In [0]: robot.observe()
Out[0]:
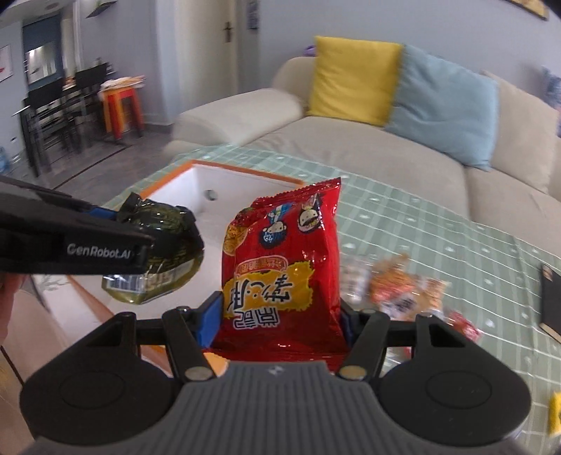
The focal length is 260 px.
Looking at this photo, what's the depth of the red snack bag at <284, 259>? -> 0.131 m
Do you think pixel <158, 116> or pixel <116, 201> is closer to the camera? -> pixel <116, 201>
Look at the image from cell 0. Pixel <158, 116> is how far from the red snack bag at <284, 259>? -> 2.585 m
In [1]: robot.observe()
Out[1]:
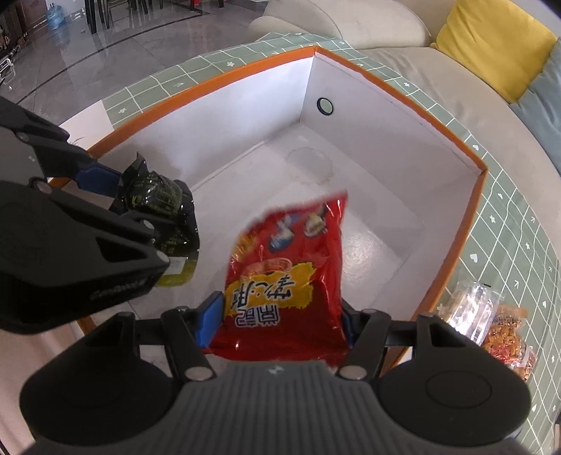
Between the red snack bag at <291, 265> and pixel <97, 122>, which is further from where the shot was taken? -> pixel <97, 122>
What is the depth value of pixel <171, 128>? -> 0.183 m
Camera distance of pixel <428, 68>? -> 0.488 m
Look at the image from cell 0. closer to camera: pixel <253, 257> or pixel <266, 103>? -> pixel <253, 257>
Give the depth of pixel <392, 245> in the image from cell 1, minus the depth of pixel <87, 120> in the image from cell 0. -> -2.090 m
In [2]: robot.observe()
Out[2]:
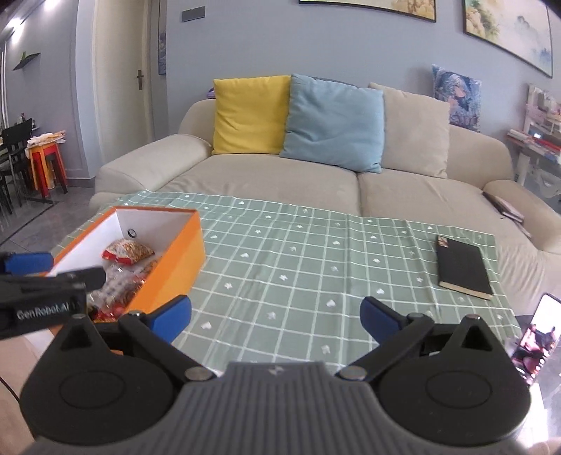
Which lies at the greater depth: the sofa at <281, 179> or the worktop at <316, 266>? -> the sofa
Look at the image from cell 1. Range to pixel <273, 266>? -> 0.137 m
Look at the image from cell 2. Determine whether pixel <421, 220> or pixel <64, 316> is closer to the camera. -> pixel <64, 316>
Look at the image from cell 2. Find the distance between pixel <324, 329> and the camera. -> 0.400 m
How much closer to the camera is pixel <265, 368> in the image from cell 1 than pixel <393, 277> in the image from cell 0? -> 0.284 m
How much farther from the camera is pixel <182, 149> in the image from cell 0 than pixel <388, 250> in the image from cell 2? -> 0.268 m
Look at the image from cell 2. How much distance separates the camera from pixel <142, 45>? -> 2.112 m
